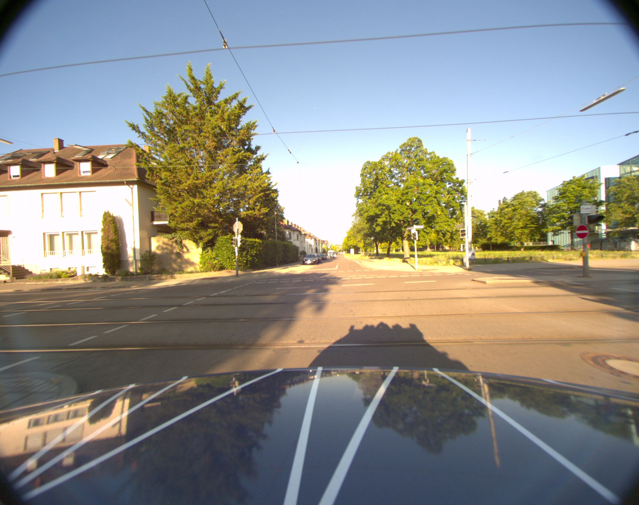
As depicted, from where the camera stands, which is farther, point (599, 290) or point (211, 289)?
point (211, 289)

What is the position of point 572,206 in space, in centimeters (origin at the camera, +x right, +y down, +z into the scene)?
(3375, -649, 3014)

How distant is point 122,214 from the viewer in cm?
1743

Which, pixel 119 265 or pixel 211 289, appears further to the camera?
pixel 119 265

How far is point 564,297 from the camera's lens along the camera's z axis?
6913 mm

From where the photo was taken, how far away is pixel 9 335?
17.3ft

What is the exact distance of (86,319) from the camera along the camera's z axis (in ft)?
20.8

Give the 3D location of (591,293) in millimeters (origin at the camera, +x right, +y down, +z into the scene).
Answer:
(8772, 1249, 7278)

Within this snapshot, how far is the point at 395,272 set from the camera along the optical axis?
1714cm

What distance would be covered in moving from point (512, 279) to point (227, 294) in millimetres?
13506

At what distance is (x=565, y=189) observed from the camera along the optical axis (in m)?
30.8

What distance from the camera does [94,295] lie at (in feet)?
36.4

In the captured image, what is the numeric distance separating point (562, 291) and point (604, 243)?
3383cm

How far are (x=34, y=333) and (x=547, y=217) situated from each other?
183ft

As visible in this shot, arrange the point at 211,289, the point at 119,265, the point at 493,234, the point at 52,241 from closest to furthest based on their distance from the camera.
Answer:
1. the point at 211,289
2. the point at 119,265
3. the point at 52,241
4. the point at 493,234

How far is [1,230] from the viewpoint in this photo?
1799 centimetres

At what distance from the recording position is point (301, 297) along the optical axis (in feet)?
26.7

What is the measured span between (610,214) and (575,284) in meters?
26.4

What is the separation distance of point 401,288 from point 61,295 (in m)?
16.8

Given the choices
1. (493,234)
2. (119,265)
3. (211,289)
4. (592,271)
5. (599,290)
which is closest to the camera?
(599,290)

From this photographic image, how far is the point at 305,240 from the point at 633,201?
5527 cm

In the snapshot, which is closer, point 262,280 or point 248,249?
point 262,280

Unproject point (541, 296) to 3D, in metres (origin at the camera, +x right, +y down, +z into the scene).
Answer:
(7.08, 1.31, 7.18)
